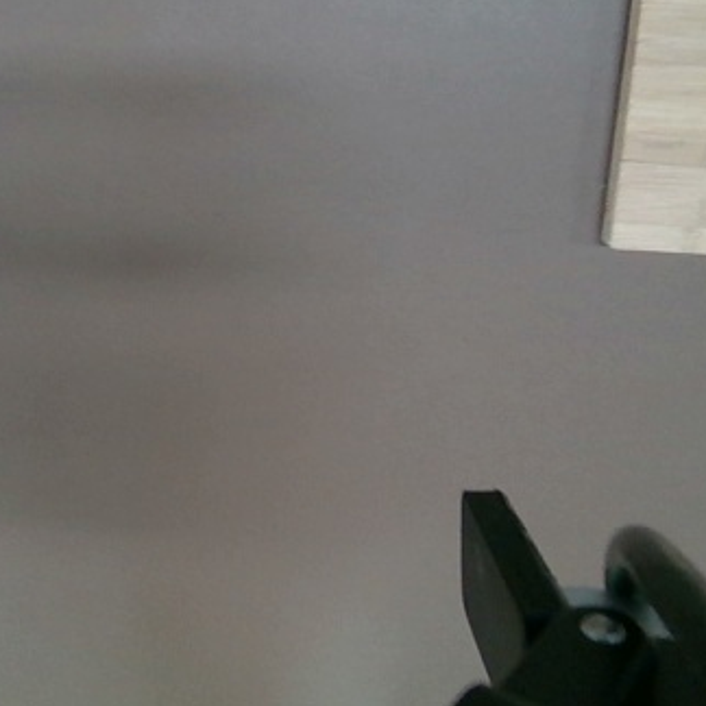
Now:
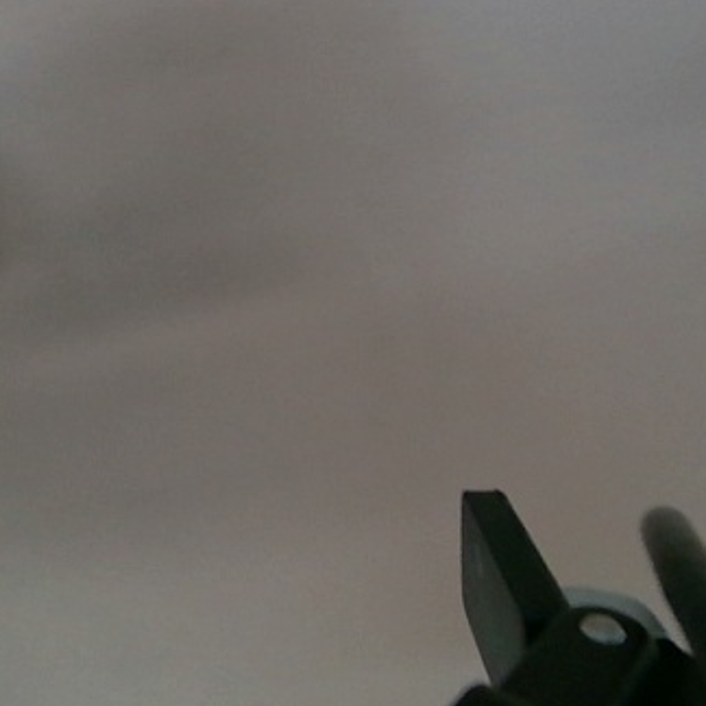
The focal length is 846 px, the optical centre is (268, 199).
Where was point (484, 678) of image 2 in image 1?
on the gripper
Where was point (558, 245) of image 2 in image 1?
[193, 221]
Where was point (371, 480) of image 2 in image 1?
[11, 370]
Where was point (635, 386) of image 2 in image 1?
[225, 348]
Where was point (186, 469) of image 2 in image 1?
out of view
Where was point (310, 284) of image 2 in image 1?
[2, 197]
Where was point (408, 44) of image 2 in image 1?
[118, 37]
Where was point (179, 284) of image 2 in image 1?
out of view
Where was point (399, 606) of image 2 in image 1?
[8, 484]
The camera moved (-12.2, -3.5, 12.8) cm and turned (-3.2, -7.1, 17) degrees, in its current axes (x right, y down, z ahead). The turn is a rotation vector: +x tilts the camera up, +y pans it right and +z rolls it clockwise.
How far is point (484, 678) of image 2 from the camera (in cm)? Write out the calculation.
Same point in image 1: it moves with the camera, so can't triangulate
Depth by eye ≈ 48.3 cm
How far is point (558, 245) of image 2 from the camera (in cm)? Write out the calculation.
Same point in image 1: (193, 221)
Lens distortion: small
Corrected for the turn = (193, 221) rotated by (3.2, 7.1, -17) degrees = (299, 180)
Parallax in x = 299 - 558 = -259 px
Pixels from centre = 299 - 268 = 31 px
Depth = (focal length × move right - pixels from centre × move ahead) / parallax = (846 × (-12.2) - 31 × 12.8) / (-259) = (-10321.2 - 396.8) / (-259) = -10718 / (-259) = 41.4 cm
